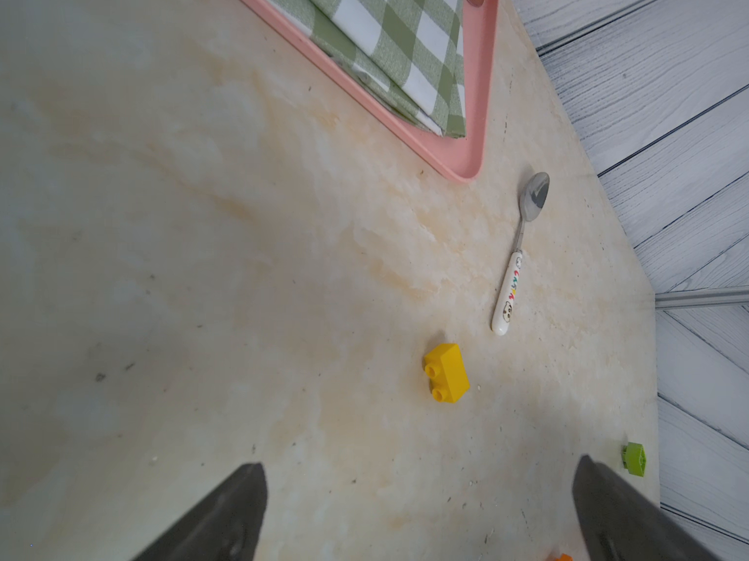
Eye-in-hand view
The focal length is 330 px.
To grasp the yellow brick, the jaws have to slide right.
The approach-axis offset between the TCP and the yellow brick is 10.4 centimetres.
